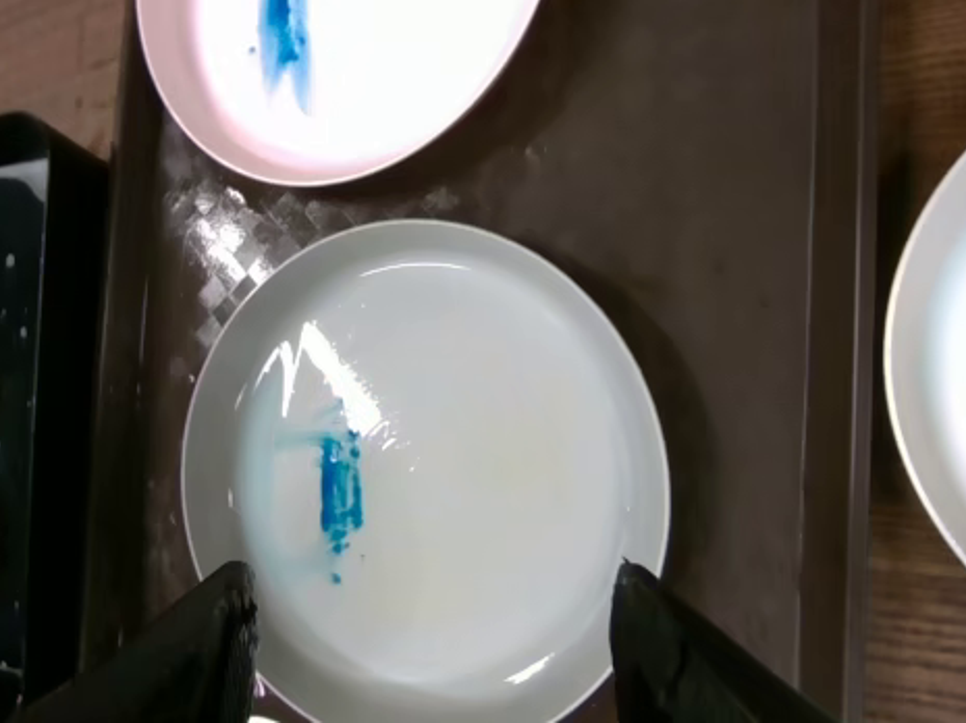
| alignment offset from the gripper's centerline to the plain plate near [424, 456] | 4 mm to the left / 71 mm down |
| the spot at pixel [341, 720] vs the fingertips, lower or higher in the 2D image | lower |
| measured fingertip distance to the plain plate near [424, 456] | 158 mm |
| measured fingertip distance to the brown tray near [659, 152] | 188 mm |
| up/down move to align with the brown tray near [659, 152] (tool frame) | 36 mm up |
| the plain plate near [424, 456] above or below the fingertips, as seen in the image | above |
